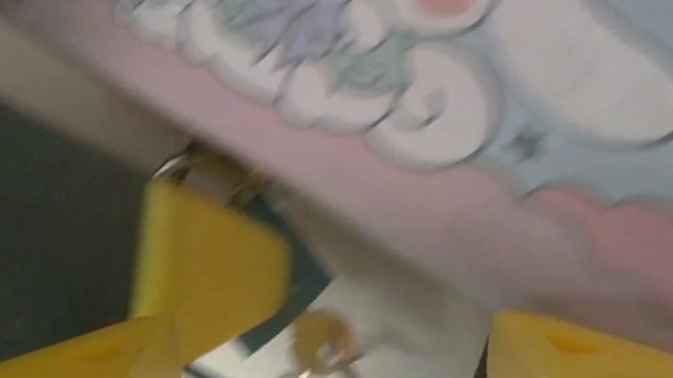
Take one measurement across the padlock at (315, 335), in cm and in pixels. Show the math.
Actual size ≈ 1.6 cm
Endpoints: (315, 310), (315, 375)
Apparent size = 375 − 310 = 65 px
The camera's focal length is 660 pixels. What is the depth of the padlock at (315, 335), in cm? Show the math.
Depth = focal length × actual size / apparent size = 660 × 1.6 / 65 = 16.2 cm
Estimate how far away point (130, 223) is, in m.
0.108
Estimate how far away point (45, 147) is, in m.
0.105
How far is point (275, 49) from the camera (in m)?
0.121
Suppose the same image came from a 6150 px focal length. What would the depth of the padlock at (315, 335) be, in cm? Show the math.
Depth = focal length × actual size / apparent size = 6150 × 1.6 / 65 = 151.4 cm
